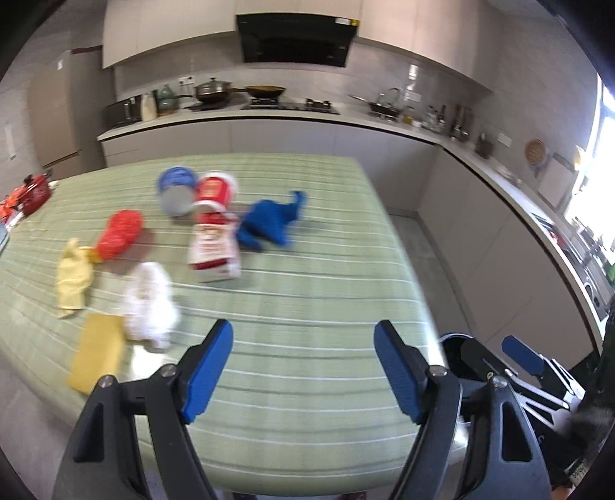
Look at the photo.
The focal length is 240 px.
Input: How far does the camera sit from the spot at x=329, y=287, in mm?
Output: Roughly 293 millimetres.
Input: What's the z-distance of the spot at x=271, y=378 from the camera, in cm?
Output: 20.8 centimetres or so.
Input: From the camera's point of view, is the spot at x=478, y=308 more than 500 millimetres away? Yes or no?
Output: Yes
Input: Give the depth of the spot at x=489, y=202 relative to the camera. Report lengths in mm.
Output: Looks like 1008 millimetres.
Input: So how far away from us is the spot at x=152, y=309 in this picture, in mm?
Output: Around 215 millimetres.
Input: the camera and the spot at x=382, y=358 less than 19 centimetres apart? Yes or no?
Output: Yes
